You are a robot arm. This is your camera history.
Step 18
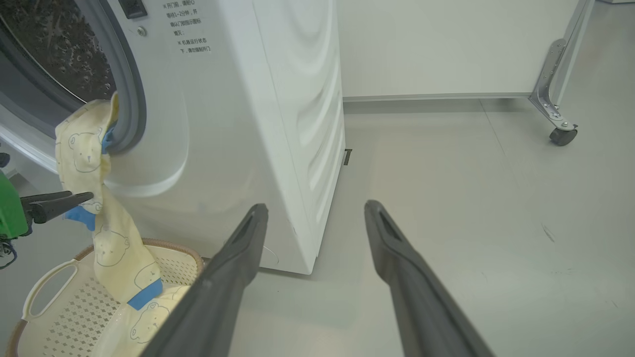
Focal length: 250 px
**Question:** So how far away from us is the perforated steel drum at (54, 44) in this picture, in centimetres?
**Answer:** 40.4 centimeters

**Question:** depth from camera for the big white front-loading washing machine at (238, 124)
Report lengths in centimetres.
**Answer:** 24.2 centimeters

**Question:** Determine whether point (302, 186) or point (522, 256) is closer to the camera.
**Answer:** Point (302, 186)

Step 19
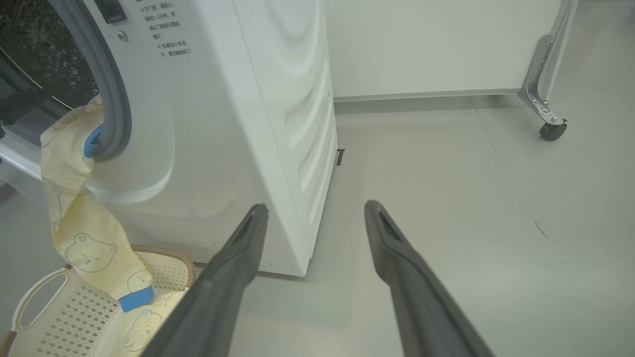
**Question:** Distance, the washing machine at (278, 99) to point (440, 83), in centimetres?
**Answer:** 62.7 centimeters

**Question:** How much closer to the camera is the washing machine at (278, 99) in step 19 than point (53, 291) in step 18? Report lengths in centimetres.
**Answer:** 9.7 centimeters

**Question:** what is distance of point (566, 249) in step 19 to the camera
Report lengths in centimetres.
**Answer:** 44.1 centimeters

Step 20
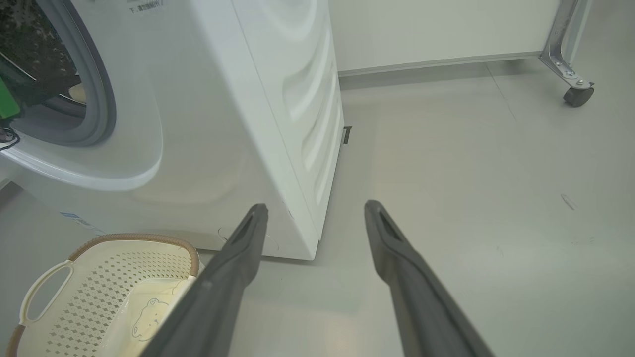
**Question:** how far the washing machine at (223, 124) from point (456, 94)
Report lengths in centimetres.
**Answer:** 69.8 centimeters

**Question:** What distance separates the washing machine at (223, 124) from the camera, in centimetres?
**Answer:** 22.9 centimeters

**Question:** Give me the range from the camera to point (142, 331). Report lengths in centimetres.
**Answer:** 39.4 centimeters

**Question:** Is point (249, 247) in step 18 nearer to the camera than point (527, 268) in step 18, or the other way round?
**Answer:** Point (249, 247) in step 18

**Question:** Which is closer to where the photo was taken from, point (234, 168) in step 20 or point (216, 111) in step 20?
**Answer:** Point (216, 111) in step 20

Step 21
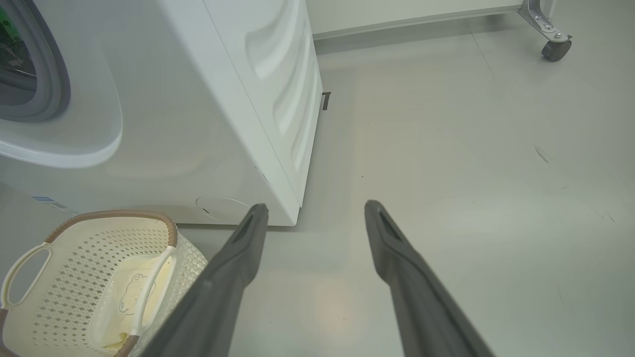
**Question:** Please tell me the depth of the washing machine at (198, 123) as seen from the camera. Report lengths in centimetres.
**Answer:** 25.3 centimeters

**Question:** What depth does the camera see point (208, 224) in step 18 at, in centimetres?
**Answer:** 40.9 centimeters

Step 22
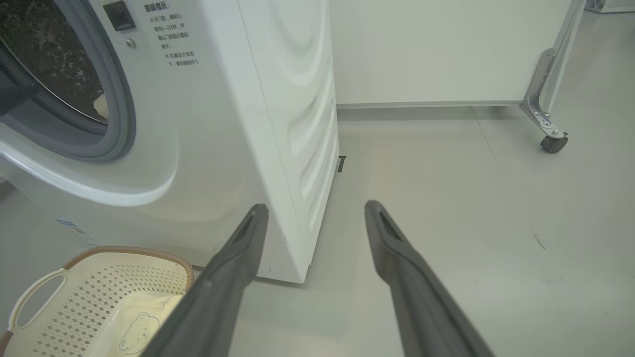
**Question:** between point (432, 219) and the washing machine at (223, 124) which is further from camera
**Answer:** Point (432, 219)

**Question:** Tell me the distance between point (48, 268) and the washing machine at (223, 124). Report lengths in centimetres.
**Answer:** 75.2 centimeters

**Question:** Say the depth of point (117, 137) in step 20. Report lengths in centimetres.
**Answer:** 30.9 centimeters

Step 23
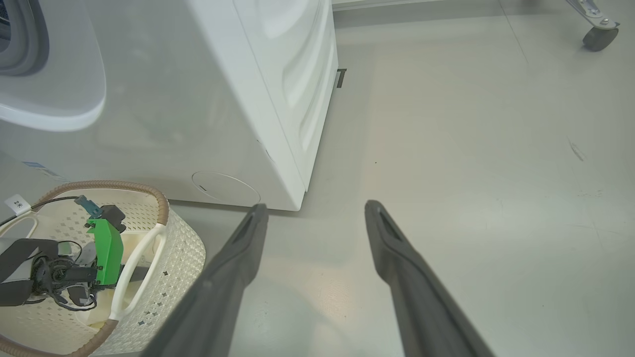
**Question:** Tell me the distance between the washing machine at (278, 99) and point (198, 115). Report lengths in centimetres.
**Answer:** 9.4 centimeters

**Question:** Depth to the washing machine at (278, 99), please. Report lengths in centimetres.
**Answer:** 29.7 centimeters

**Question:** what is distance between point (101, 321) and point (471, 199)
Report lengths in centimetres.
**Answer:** 59.6 centimeters

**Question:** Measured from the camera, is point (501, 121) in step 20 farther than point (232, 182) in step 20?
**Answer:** Yes

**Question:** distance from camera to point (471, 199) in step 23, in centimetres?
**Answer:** 38.3 centimeters

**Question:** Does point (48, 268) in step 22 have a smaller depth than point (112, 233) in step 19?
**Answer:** No

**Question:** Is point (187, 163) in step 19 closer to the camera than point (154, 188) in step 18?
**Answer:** Yes

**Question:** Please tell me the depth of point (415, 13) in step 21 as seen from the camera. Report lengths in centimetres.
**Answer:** 64.8 centimeters

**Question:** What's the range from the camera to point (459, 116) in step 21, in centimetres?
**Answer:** 53.8 centimeters

